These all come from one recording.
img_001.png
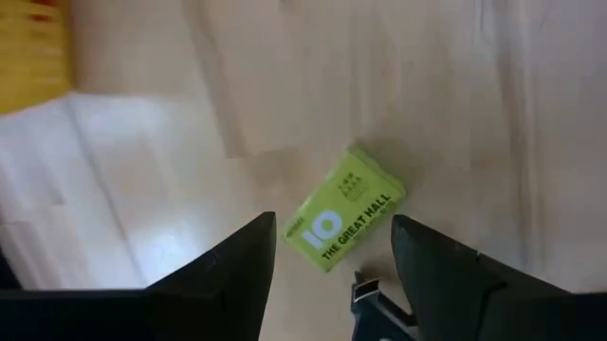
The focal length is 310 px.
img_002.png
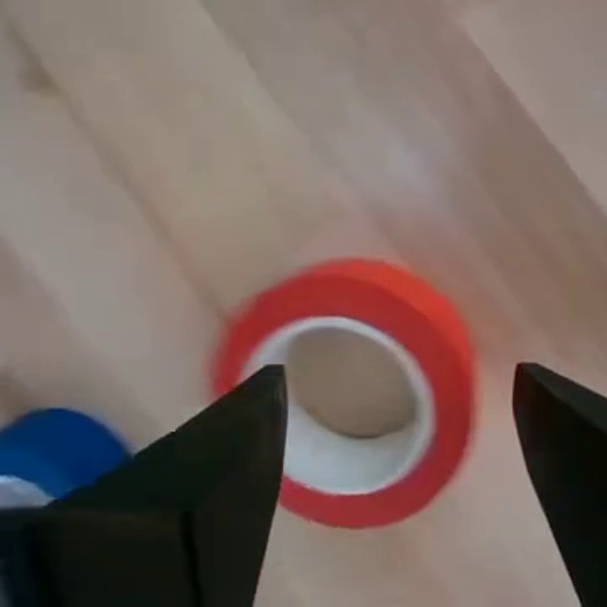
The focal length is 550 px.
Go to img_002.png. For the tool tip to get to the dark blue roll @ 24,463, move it 4.3 inches left, 1.7 inches down and 1.4 inches forward.
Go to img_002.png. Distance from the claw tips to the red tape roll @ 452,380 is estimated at 1.1 inches.
